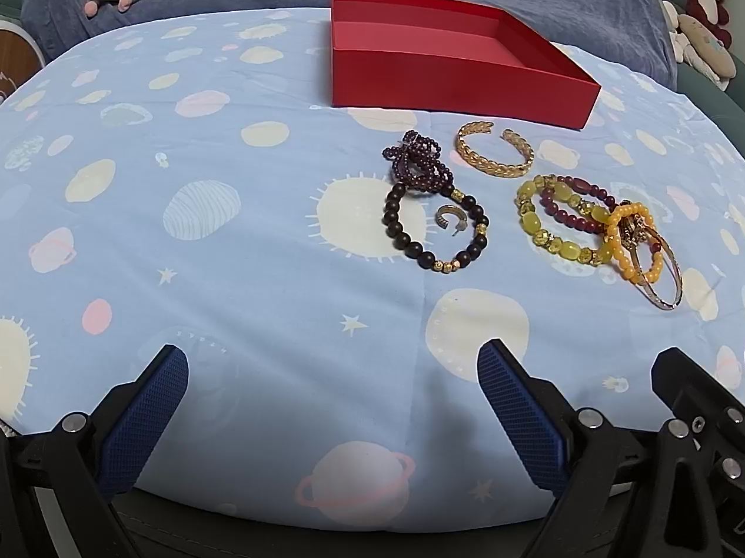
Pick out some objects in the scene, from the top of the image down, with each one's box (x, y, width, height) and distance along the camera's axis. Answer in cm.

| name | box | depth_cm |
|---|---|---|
| gold braided bangle | [455, 121, 79, 57] | 22.1 |
| black bead bracelet | [382, 131, 107, 142] | 21.9 |
| dark red bead bracelet | [540, 175, 77, 59] | 21.4 |
| yellow-green bead bracelet | [515, 175, 97, 91] | 19.0 |

